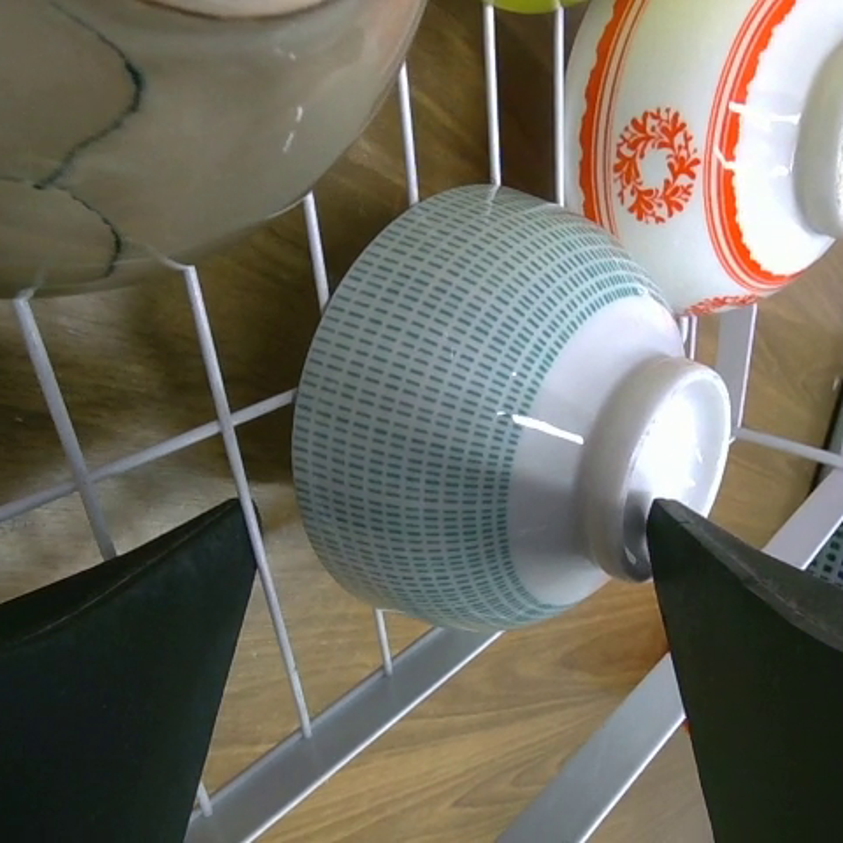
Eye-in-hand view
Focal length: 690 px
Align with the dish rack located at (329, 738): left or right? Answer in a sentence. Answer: I'm going with left.
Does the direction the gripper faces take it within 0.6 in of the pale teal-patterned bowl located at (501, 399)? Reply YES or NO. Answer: NO
